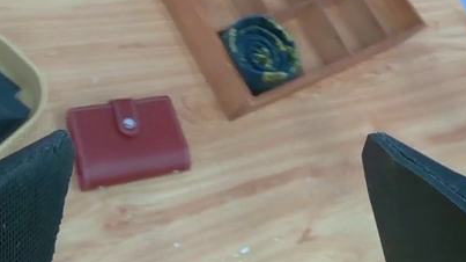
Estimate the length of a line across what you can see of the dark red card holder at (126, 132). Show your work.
Actual size ≈ 7.4 cm
Edge pixels: (120, 100), (136, 179)
Size in the image = √((136 - 120)² + (179 - 100)²) = 81 px
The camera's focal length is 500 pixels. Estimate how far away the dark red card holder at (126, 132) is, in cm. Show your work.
Distance from the camera = focal length · actual size / size in the image = 500 · 7.4 / 81 = 45.7 cm
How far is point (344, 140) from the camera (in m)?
0.602
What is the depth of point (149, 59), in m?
0.532
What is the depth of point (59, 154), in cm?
13.6
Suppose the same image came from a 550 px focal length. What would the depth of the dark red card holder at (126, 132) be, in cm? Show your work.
Distance from the camera = focal length · actual size / size in the image = 550 · 7.4 / 81 = 50.2 cm
